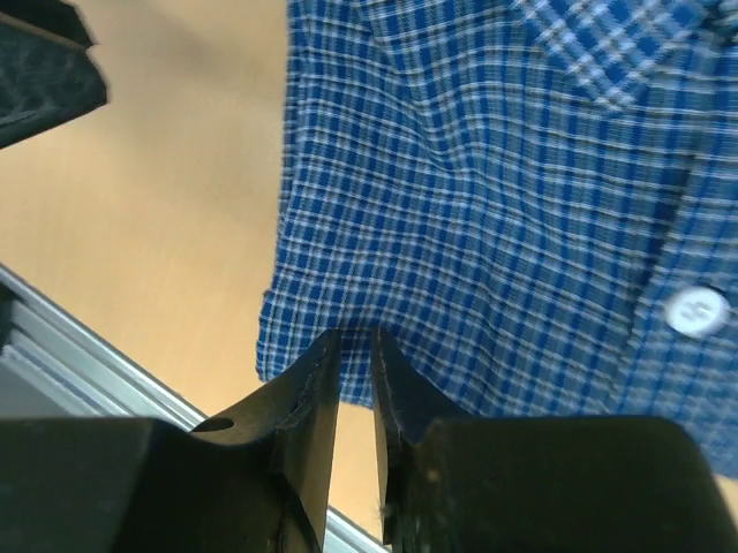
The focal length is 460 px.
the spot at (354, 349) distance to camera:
15.7 cm.
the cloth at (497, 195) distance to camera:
13.7 cm.
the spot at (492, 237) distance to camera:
14.1 cm.
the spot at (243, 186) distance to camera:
21.4 cm.
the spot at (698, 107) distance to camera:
10.4 cm.
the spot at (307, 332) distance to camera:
16.1 cm.
